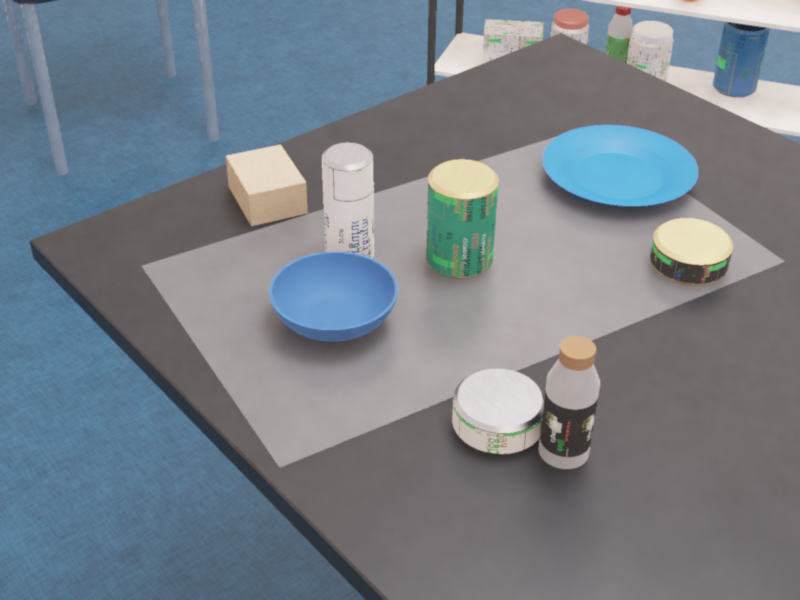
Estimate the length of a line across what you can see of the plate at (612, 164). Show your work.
Actual span ≈ 18.6 cm
Opposite edges: (543, 155), (697, 175)
Span in pixels = sqrt((697 - 543)^2 + (175 - 155)^2) = 155 px
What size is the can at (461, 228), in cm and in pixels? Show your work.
Actual span ≈ 12.6 cm
Opposite edges: (459, 278), (464, 160)
Span in pixels = sqrt((464 - 459)^2 + (278 - 160)^2) = 118 px
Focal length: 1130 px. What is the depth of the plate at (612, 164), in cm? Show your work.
Distance = focal length * actual span / span in pixels = 1130 * 18.6 / 155 = 135.6 cm
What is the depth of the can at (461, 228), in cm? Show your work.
Distance = focal length * actual span / span in pixels = 1130 * 12.6 / 118 = 120.7 cm
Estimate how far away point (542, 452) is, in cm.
101.3
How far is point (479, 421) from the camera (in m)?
1.004
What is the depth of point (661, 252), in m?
1.216
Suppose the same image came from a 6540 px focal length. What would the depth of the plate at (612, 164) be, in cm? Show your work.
Distance = focal length * actual span / span in pixels = 6540 * 18.6 / 155 = 784.8 cm
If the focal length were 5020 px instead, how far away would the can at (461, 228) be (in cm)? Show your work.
Distance = focal length * actual span / span in pixels = 5020 * 12.6 / 118 = 536.0 cm
